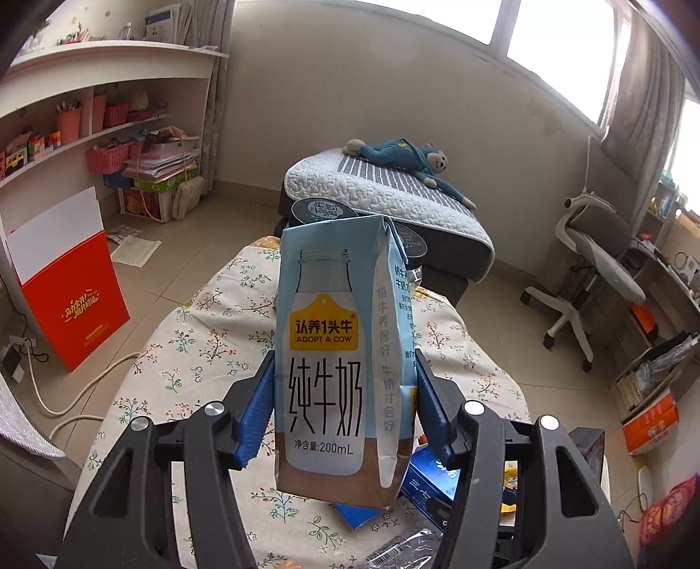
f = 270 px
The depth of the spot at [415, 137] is 39.3 inches.
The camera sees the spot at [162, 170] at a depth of 30.5 inches.
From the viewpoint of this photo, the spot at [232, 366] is 12.3 inches away.
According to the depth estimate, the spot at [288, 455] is 3.5 inches from the camera.
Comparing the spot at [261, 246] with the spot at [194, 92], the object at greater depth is the spot at [194, 92].
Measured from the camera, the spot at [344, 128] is 39.6 inches away.
